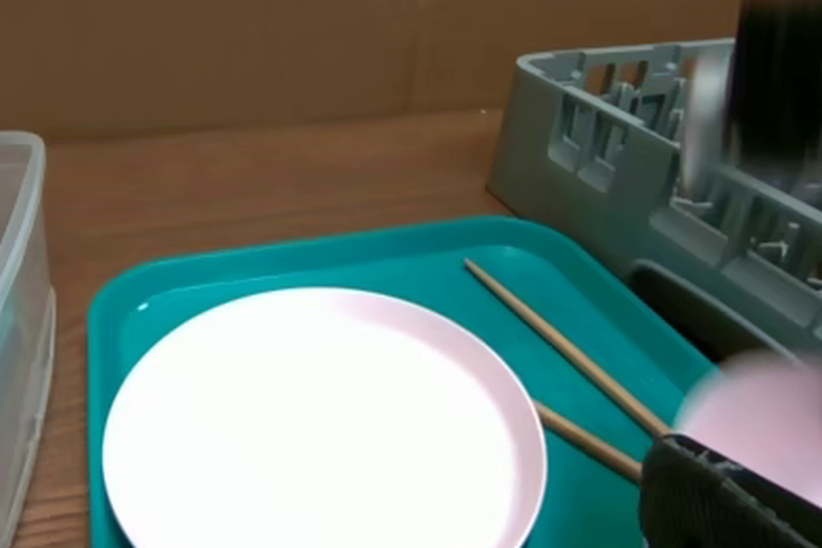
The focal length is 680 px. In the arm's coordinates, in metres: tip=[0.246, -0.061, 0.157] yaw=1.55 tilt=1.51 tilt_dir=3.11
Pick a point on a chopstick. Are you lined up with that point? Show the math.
Chopstick: pixel (584, 364)
Going straight down, the gripper lands: below the picture
Offset right in the picture ≈ 0.148 m
Offset up in the picture ≈ 0.205 m
Picture right, in the arm's axes = (cos(yaw), sin(yaw)) = (cos(1.55), sin(1.55)) = (0.021, 1.000)
Picture up, in the arm's axes = (-sin(yaw), cos(yaw)) = (-1.000, 0.021)
Move = offset right × picture right + offset up × picture up = 0.148 × (0.021, 1.000) + 0.205 × (-1.000, 0.021) = (-0.202, 0.152) m
Goal = tip + move = (0.246, -0.061) + (-0.202, 0.152) = (0.044, 0.091) m
Distance to move = √((-0.202)² + 0.152²) = 0.253 m
Lined up (within 0.02 m)? 0.253 ≥ 0.02, so no
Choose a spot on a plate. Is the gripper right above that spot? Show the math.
Plate: pixel (325, 446)
Going straight down, the gripper lands: below the picture
Offset right in the picture ≈ 0.011 m
Offset up in the picture ≈ 0.147 m
Picture right, in the arm's axes = (cos(yaw), sin(yaw)) = (cos(1.55), sin(1.55)) = (0.021, 1.000)
Picture up, in the arm's axes = (-sin(yaw), cos(yaw)) = (-1.000, 0.021)
Move = offset right × picture right + offset up × picture up = 0.011 × (0.021, 1.000) + 0.147 × (-1.000, 0.021) = (-0.147, 0.014) m
Goal = tip + move = (0.246, -0.061) + (-0.147, 0.014) = (0.099, -0.047) m
Distance to move = √((-0.147)² + 0.014²) = 0.148 m
Lined up (within 0.02 m)? 0.148 ≥ 0.02, so no
